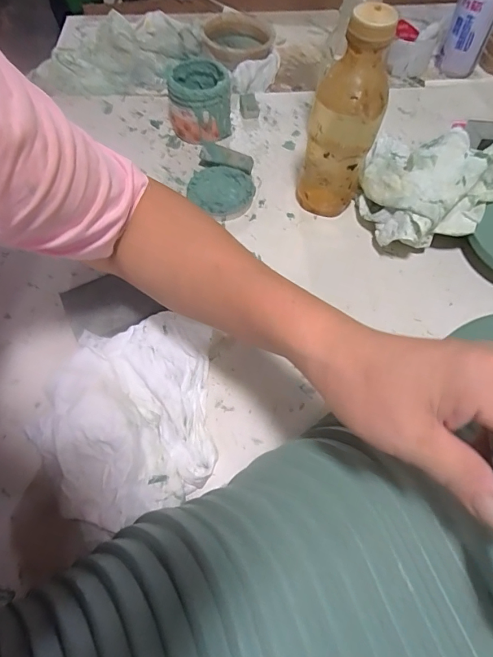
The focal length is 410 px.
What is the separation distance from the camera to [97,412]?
1.098 ft

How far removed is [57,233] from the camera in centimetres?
26.8

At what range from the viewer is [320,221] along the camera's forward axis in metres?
0.52

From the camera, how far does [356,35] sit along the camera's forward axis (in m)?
0.35

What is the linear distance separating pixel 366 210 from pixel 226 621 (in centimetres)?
43.8

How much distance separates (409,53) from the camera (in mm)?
672

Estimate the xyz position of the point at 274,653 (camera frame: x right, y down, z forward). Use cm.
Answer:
(1.3, 15.9, 20.3)

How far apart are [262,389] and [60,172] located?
0.26 metres

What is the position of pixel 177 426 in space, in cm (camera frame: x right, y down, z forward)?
(-6.0, 8.6, 35.7)

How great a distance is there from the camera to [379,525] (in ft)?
0.76

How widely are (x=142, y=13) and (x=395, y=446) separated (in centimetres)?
96.9

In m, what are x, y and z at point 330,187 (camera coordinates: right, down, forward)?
(0.095, -0.162, 0.475)

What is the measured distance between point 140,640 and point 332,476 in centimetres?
13.5

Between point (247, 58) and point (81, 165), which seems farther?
point (247, 58)

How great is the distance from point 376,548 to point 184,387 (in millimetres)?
217

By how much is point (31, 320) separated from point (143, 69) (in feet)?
1.54

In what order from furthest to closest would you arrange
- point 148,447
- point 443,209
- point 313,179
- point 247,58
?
point 247,58 → point 313,179 → point 443,209 → point 148,447

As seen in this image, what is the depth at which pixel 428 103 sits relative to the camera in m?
0.64

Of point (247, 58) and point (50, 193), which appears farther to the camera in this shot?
point (247, 58)

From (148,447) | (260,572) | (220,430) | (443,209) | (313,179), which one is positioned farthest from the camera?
(313,179)

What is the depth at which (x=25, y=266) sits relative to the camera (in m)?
0.48

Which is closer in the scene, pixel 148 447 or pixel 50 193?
pixel 50 193

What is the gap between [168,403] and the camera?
1.208 feet
